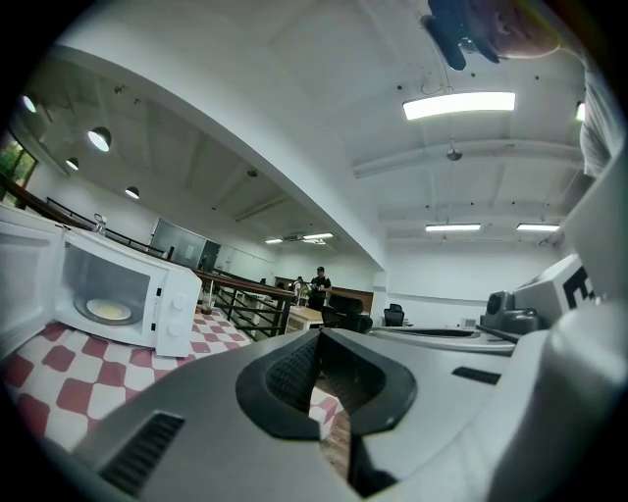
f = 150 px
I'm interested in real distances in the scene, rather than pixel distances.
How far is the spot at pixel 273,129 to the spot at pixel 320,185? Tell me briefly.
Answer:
About 90 centimetres apart.
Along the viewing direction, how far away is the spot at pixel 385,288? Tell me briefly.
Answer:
Estimated at 402 centimetres.
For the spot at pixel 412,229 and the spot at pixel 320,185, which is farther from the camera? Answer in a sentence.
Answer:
The spot at pixel 412,229 sits farther back.
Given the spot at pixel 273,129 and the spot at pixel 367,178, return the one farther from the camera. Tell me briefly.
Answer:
The spot at pixel 367,178, by depth.
